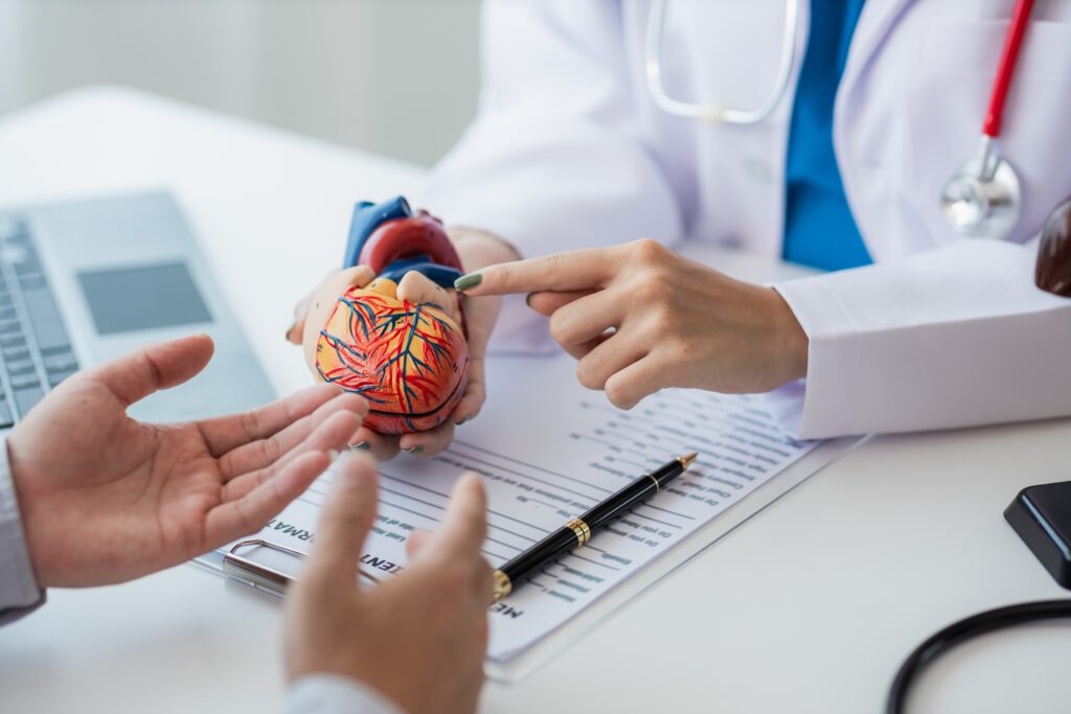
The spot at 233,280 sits forty-one inches from the camera.
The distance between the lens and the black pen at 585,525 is thirty inches.
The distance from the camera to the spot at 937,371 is thirty-four inches.
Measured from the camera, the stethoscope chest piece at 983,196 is thirty-six inches away.
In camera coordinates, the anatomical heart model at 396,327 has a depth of thirty-one inches.
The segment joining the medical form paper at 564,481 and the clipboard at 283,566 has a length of six inches.
